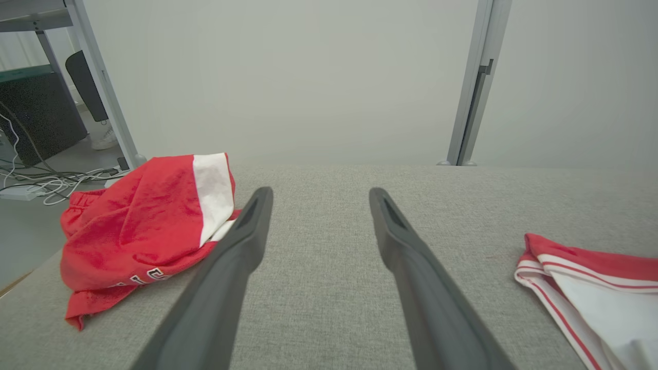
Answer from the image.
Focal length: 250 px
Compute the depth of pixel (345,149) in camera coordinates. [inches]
Roughly 28.6 inches from the viewpoint.

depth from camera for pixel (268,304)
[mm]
About 201 millimeters from the camera.

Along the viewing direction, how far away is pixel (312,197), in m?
It's 0.336 meters away.

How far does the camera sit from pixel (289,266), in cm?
Estimated at 23.3 centimeters.

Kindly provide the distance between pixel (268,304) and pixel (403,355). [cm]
10.6 centimeters or so.

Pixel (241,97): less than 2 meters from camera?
yes

